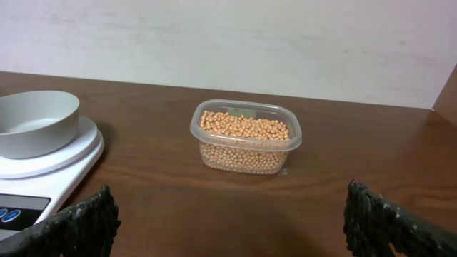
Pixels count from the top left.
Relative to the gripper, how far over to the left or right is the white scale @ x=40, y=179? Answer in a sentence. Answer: For the fingers to line up with the white scale, the hand should shift 8.9 inches left.
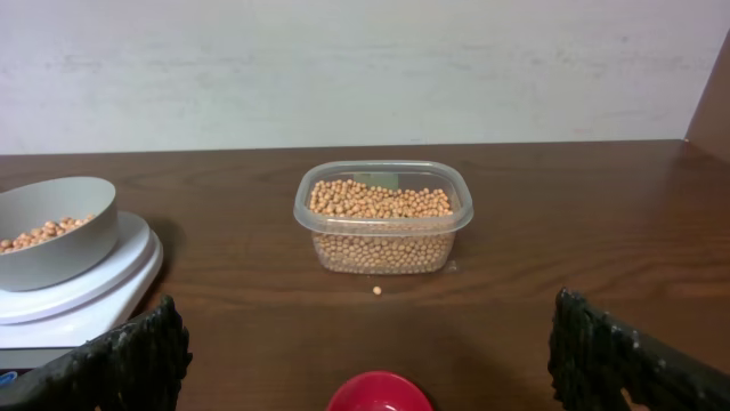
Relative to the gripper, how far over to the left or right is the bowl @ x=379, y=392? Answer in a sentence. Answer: For the fingers to line up with the bowl @ x=379, y=392, the hand should shift 0.4 inches right.
